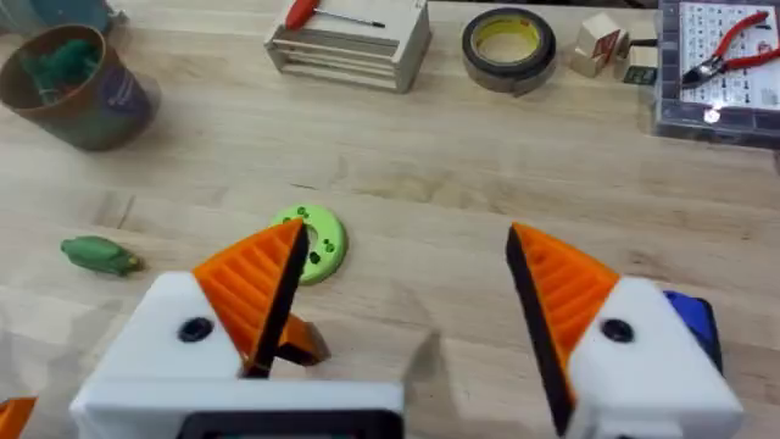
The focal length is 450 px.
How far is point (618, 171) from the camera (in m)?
0.473
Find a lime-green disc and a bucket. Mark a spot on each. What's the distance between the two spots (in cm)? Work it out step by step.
Lime-green disc: pixel (323, 224), depth ≈ 47.3 cm
Bucket: pixel (101, 115), depth ≈ 54.0 cm
Gap in the image plane ≈ 30.9 cm
Depth gap = 54.0 - 47.3 = 6.7 cm
Straight-line distance = √(gap in the image plane² + depth gap²) = √(30.9² + 6.7²) = 31.6 cm
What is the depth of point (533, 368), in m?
0.402
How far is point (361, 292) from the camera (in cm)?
45.5
